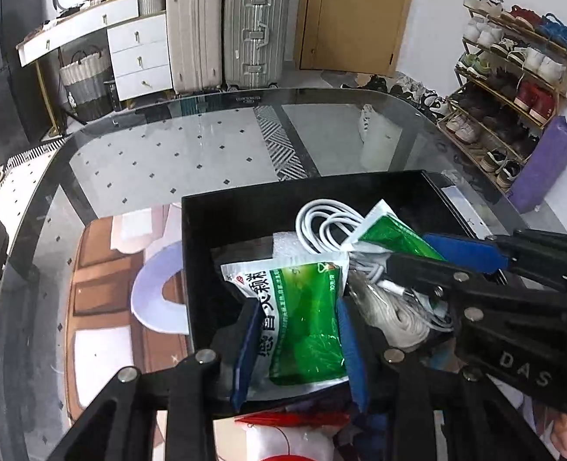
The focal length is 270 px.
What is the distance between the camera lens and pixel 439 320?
12.1cm

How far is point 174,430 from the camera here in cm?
4.6

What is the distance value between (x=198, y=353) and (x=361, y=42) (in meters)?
2.357

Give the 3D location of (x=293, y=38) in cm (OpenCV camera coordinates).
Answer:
(5.1, -143.0, 161.8)

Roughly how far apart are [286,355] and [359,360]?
0.041 meters

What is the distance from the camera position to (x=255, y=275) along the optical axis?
0.423 feet

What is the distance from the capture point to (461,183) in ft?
1.000

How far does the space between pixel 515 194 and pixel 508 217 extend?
3.509 feet

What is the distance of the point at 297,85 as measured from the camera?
1571 mm

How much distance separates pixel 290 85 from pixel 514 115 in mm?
1400

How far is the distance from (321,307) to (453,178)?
12.17 inches

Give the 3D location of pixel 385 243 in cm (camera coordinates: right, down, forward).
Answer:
(5.7, 0.7, 14.3)

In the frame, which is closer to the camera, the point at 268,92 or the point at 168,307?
the point at 168,307

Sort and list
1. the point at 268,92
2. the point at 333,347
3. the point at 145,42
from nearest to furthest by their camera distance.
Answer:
1. the point at 333,347
2. the point at 268,92
3. the point at 145,42

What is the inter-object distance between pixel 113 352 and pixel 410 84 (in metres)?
2.120

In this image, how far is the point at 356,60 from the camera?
1.844m

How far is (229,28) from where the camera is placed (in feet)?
3.623

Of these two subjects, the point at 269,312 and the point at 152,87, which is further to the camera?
the point at 152,87

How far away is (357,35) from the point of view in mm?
1655

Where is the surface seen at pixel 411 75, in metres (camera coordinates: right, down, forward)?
(1.045, -1.308, 1.772)

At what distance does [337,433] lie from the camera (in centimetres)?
12.8

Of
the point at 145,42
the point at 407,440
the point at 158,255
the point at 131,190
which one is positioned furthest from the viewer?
the point at 145,42
